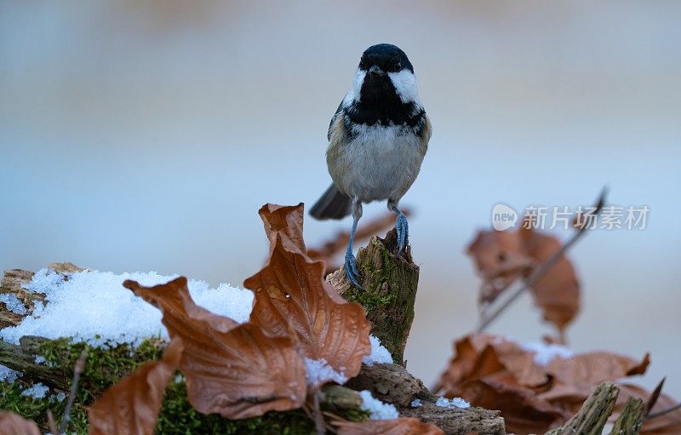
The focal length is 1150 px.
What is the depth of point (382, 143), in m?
0.534
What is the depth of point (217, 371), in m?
0.354
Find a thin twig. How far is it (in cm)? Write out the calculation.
Location: (544, 266)
Opposite edges: (479, 331), (607, 190)
Size in pixels = sqrt((607 - 479)^2 + (331 - 190)^2) = 190 px
Physical size ≈ 8.5 cm
Distance = focal length * physical size / size in pixels = 1150 * 8.5 / 190 = 51.4 cm
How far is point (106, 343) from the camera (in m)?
0.381
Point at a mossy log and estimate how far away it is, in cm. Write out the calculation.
Location: (384, 291)
Opposite edges: (374, 237), (399, 363)
Size in pixels = sqrt((399 - 374)^2 + (363 - 237)^2) = 128 px
Physical size ≈ 4.8 cm
Distance = focal length * physical size / size in pixels = 1150 * 4.8 / 128 = 43.1 cm
